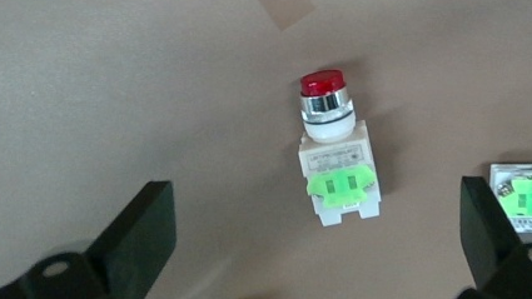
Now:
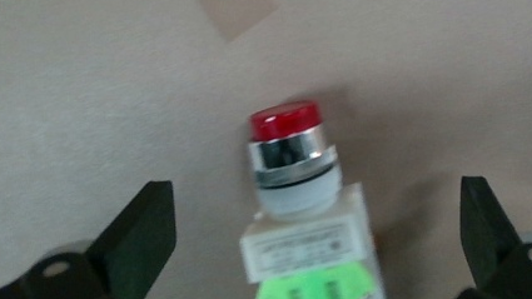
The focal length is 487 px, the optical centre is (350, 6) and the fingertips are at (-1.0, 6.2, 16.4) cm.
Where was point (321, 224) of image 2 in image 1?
[346, 144]
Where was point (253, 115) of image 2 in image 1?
[301, 79]
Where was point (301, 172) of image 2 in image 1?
[332, 115]
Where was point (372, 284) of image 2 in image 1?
[374, 177]
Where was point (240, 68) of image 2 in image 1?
[289, 47]
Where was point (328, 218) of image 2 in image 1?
[349, 141]
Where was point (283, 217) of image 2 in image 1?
[322, 140]
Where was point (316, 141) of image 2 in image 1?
[341, 97]
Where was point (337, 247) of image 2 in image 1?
[355, 157]
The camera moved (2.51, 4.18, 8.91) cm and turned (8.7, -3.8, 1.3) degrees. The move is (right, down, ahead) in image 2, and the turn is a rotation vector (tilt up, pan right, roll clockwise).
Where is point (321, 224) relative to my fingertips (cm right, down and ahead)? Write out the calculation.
Match in image 1: (346, 144)
Lens distortion: small
Corrected for the turn = (346, 144) rotated by (-8.7, 3.8, -1.3) degrees = (383, 228)
Disparity in x = 383 − 321 = 62 px
Pixels from centre = 383 − 350 = 33 px
Depth = (focal length × move right − pixels from centre × move ahead) ÷ disparity = (487 × 2.51 − 33 × 8.91) ÷ 62 = (1222.37 − 294.03) ÷ 62 = 928.34 ÷ 62 = 15.0 cm
Right of the camera = (x − centre x) × depth ÷ focal length = (321 − 350) × 15.0 ÷ 487 = -0.9 cm
Down from the camera = (y − centre y) × depth ÷ focal length = (224 − 6) × 15.0 ÷ 487 = 6.7 cm
From the fingertips = (right, down, depth) − fingertips = (-0.9, 6.7, 15.0) − (-1.0, 6.2, 16.4) = (0.1, 0.5, -1.4) cm
Would the fingertips close on that exact spot? yes
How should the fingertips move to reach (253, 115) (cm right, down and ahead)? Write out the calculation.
Match in image 1: (301, 79)
Lens distortion: small
Corrected for the turn = (301, 79) rotated by (-8.7, 3.8, -1.3) degrees = (335, 157)
Disparity in x = 335 − 253 = 82 px
Pixels from centre = 335 − 350 = -15 px
Depth = (focal length × move right − pixels from centre × move ahead) ÷ disparity = (487 × 2.51 − (-15) × 8.91) ÷ 82 = (1222.37 − (-133.65)) ÷ 82 = 1356.02 ÷ 82 = 16.5 cm
Right of the camera = (x − centre x) × depth ÷ focal length = (253 − 350) × 16.5 ÷ 487 = -3.3 cm
Down from the camera = (y − centre y) × depth ÷ focal length = (115 − 6) × 16.5 ÷ 487 = 3.7 cm
From the fingertips = (right, down, depth) − fingertips = (-3.3, 3.7, 16.5) − (-1.0, 6.2, 16.4) = (-2.3, -2.5, 0.1) cm
Would the fingertips close on that exact spot? no
